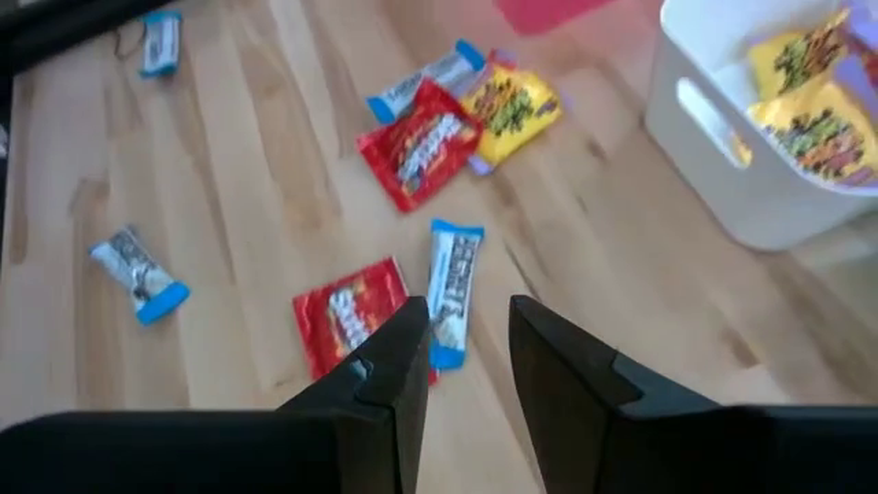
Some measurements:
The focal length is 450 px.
Input: Would the red candy packet at [416, 151] remain out ahead of the end effector after it moves 85 mm forward?
(A) No
(B) Yes
Output: B
Input: Align with the red candy packet at [416, 151]: left or right?
(A) left
(B) right
Output: A
